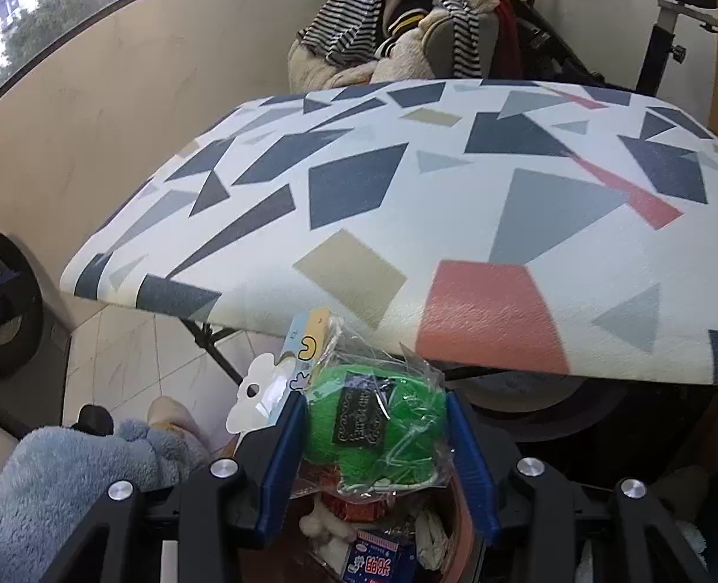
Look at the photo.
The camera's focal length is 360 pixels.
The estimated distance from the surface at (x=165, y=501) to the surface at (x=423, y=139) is 39.2 cm.
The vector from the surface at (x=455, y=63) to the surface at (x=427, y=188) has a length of 62.4 cm.
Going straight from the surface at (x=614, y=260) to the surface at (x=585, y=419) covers 32.0 cm.
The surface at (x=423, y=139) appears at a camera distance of 37.0 cm.
